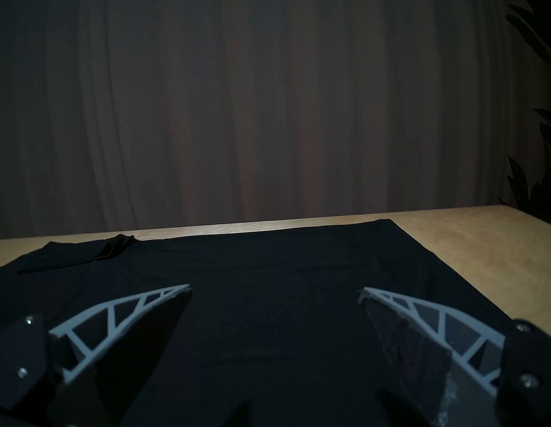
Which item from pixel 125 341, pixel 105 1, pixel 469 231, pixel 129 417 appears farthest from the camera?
pixel 105 1

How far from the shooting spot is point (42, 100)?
925mm

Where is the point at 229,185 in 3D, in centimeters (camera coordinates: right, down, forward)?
(-18.1, -11.1, 102.0)

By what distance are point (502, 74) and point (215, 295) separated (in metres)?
1.27

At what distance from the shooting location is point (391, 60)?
0.84m

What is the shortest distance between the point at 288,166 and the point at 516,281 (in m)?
0.81

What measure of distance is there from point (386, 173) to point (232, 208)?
24.17 inches

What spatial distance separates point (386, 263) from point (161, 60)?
1032 mm

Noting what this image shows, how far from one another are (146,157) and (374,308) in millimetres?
1088

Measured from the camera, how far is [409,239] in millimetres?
362

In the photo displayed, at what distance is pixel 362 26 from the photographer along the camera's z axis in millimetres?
812

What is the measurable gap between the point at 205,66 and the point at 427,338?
1.05m

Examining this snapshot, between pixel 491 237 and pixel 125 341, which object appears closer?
pixel 125 341

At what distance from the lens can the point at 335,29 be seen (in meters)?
0.82

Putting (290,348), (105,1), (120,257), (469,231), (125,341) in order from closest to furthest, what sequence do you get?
(125,341), (290,348), (120,257), (469,231), (105,1)

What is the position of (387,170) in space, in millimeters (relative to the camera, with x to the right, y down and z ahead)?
(421, -162, 946)

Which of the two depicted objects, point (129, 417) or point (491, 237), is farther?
point (491, 237)

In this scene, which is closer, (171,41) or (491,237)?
(491,237)

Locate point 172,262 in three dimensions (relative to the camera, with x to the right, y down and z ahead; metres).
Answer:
(-0.137, 0.065, 0.335)

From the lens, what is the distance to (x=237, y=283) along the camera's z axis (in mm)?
280

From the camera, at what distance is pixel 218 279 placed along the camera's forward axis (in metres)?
0.29

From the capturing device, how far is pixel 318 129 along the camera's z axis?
926mm

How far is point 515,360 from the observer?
0.04 metres
